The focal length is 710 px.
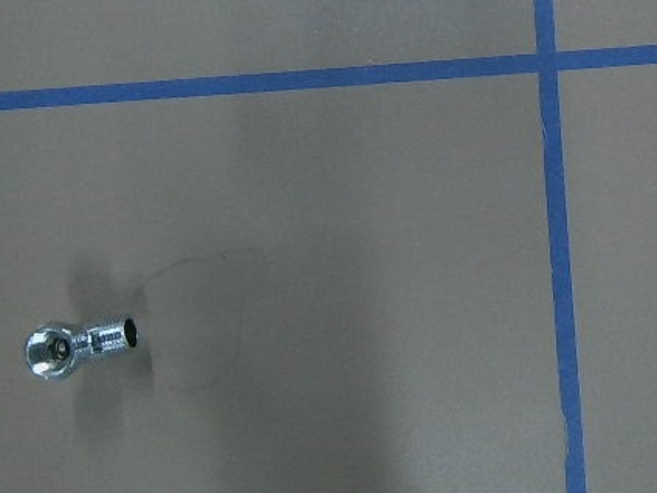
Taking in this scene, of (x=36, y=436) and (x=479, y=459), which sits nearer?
(x=479, y=459)

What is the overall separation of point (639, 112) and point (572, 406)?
16.0cm

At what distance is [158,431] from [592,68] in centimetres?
30.4

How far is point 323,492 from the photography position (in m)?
0.39

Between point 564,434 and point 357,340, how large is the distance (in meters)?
0.12

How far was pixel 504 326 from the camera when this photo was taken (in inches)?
14.87

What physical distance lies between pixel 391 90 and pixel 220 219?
0.381ft

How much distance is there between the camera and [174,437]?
1.307 feet

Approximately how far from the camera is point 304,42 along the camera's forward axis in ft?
1.27

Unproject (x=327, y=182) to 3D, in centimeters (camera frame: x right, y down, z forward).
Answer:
(0.0, -3.5, 38.7)

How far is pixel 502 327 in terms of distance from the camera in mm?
378

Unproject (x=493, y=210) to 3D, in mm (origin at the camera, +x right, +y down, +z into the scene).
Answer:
(88, -19, 378)

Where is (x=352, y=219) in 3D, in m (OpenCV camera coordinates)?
(0.013, -0.015, 0.386)

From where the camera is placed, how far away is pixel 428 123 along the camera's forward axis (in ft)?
1.25

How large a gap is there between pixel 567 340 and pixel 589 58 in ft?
0.50

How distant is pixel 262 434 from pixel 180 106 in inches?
7.23

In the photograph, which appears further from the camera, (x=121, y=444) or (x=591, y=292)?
(x=121, y=444)

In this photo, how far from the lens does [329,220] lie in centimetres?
38.7

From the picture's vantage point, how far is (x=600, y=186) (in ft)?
1.22

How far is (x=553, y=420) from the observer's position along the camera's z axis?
375 mm
